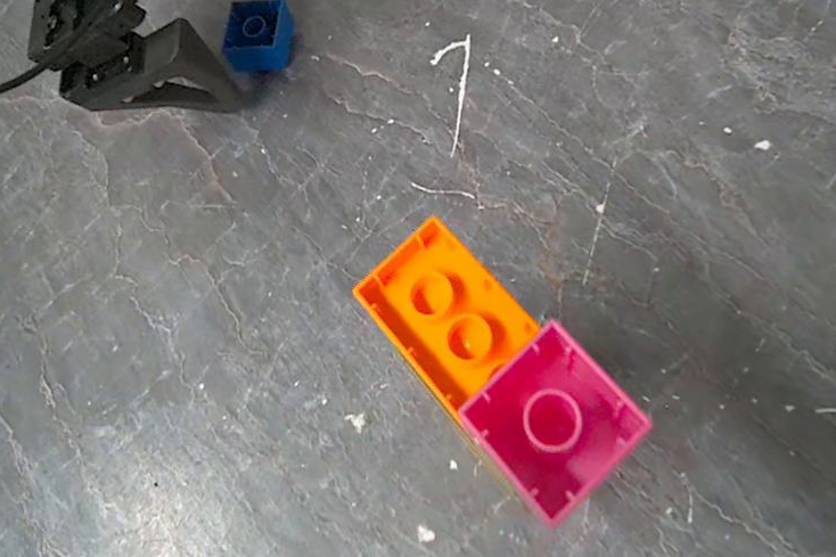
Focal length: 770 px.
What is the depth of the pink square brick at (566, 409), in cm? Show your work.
Real span ≈ 3.2 cm
Endpoints: (502, 472), (605, 373)
Apparent span = √((605 - 502)² + (472 - 373)²) = 143 px
Distance = focal length · real span / apparent span = 770 · 3.2 / 143 = 17.2 cm
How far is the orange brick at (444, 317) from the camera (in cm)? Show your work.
Real span ≈ 3.1 cm
Endpoints: (404, 353), (491, 276)
Apparent span = √((491 - 404)² + (353 - 276)²) = 116 px
Distance = focal length · real span / apparent span = 770 · 3.1 / 116 = 20.6 cm
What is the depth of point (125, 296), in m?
0.387
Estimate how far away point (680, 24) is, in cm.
38.8
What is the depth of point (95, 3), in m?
0.331
